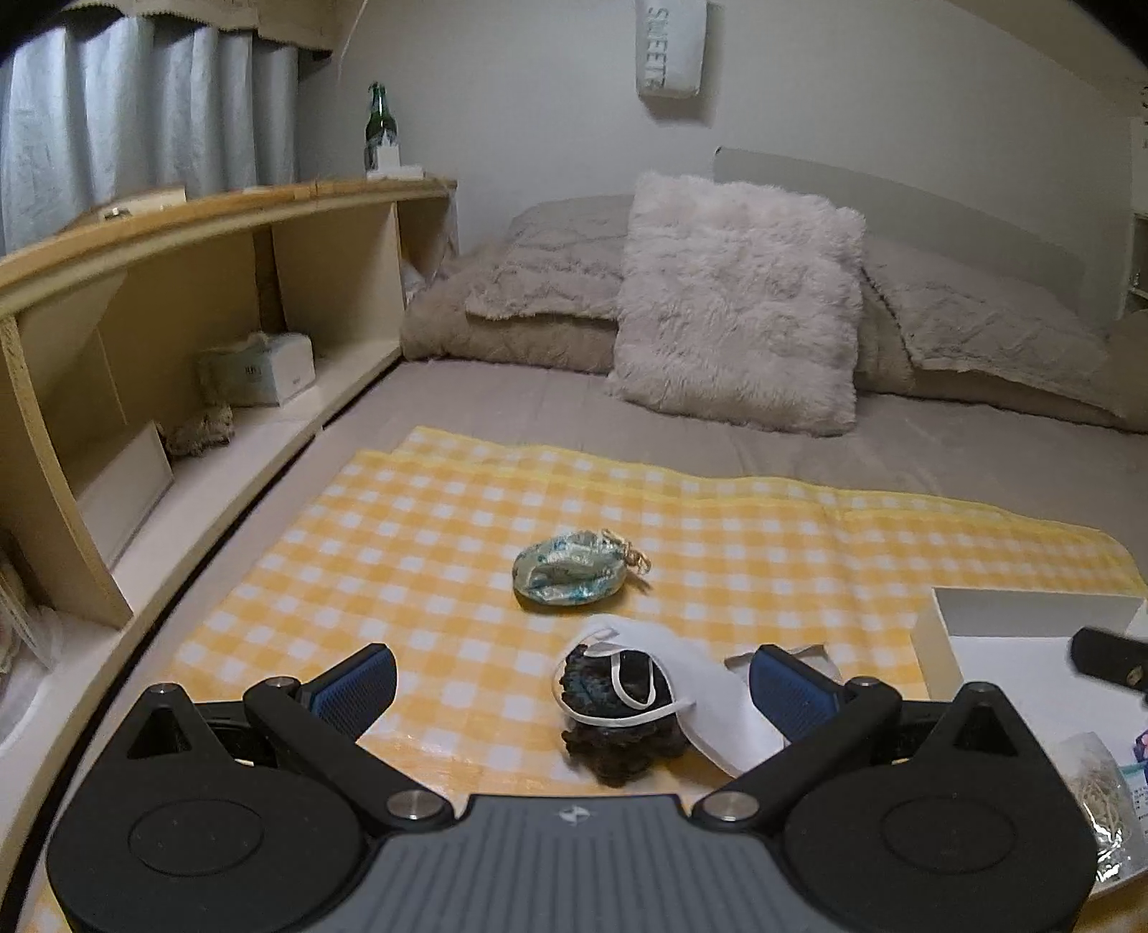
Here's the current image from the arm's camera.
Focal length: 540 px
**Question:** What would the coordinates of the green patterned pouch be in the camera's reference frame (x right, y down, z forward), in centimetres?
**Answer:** (-0.5, 3.3, 39.3)

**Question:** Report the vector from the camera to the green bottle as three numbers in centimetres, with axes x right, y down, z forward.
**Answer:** (-40.9, -85.4, 84.1)

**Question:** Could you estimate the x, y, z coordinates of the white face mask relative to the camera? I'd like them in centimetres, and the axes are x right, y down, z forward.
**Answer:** (6.4, 8.3, 28.4)

